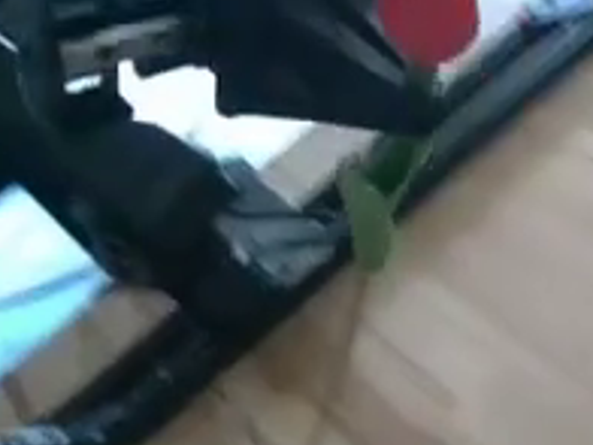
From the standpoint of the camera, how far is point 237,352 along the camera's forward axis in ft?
2.371

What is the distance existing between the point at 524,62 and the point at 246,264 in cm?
26.9

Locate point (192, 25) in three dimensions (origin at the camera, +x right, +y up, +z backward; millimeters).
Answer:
(-32, 65, -358)

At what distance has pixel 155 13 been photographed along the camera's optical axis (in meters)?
0.351

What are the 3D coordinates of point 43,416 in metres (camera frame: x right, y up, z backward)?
(-0.180, -0.146, -0.783)

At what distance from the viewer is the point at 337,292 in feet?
2.360

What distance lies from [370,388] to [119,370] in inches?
7.87

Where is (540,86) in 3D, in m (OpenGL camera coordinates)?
(0.189, 0.107, -0.756)

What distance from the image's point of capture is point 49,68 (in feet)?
1.094

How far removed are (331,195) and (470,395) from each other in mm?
235

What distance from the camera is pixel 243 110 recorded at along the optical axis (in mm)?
372

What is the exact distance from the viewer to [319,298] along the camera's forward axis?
726mm

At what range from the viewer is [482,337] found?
616 millimetres

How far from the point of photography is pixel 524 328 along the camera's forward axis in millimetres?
603

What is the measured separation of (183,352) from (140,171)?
144mm

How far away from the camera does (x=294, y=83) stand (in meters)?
0.359

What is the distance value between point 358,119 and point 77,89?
91mm
